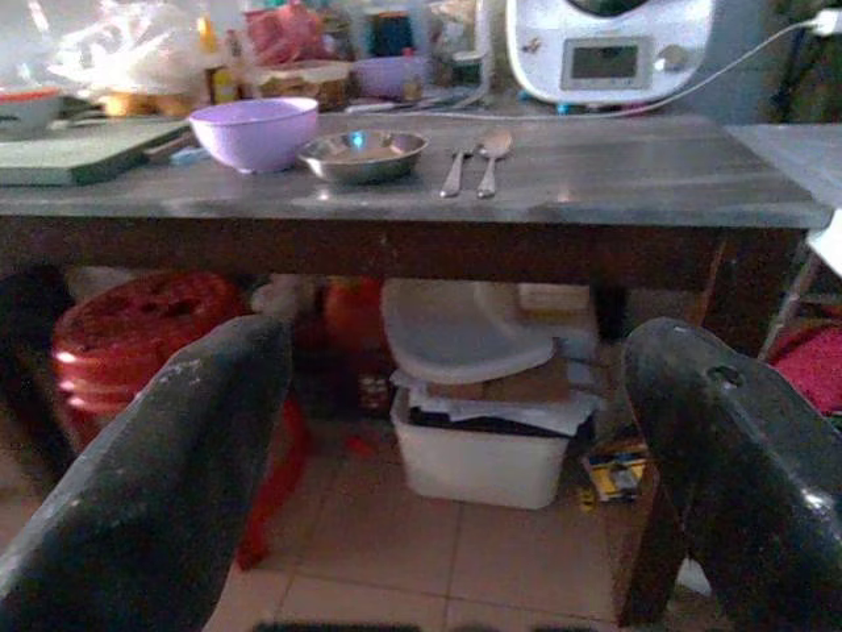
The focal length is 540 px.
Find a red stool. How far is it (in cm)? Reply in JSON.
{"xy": [115, 339], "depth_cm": 74.4}
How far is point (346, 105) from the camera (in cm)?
86.3
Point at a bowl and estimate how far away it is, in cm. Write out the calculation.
Location: (258, 134)
Edge pixels: (199, 140), (314, 131)
Size in pixels = sqrt((314 - 199)**2 + (140 - 131)**2) = 115 px
Real size ~ 12.2 cm
Depth = focal length * real size / size in pixels = 540 * 12.2 / 115 = 57.3 cm
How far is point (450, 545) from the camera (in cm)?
93.5
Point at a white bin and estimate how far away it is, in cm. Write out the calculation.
Location: (507, 470)
Edge pixels: (399, 438), (556, 486)
Size in pixels = sqrt((556 - 399)**2 + (486 - 438)**2) = 164 px
Real size ~ 29.4 cm
Depth = focal length * real size / size in pixels = 540 * 29.4 / 164 = 96.8 cm
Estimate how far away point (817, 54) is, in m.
0.795
